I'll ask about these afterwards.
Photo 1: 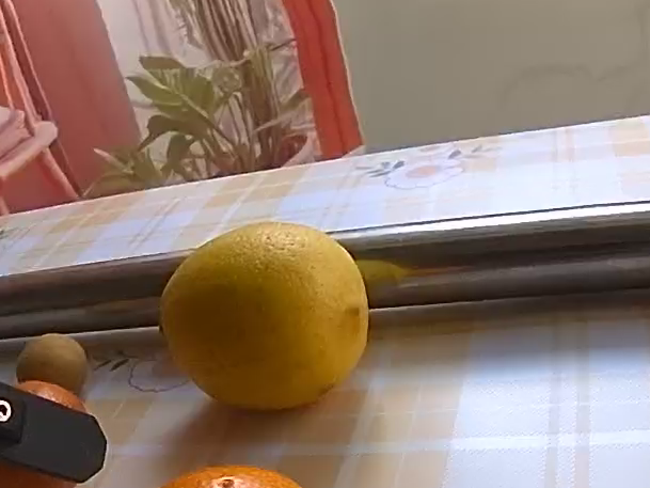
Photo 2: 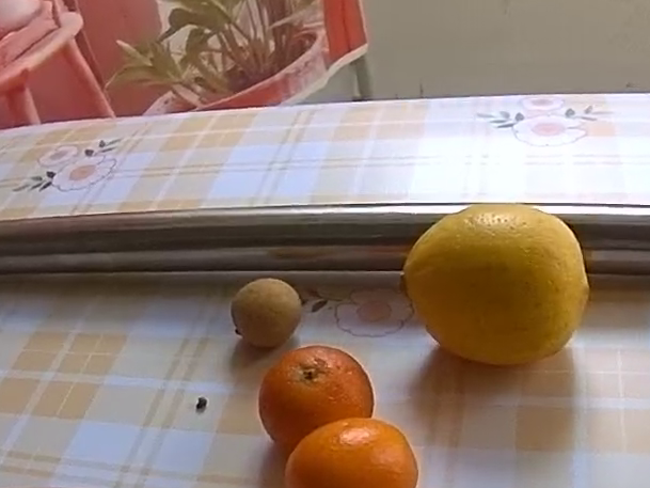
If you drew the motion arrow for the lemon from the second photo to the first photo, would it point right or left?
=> Left
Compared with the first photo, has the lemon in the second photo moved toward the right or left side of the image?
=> Right
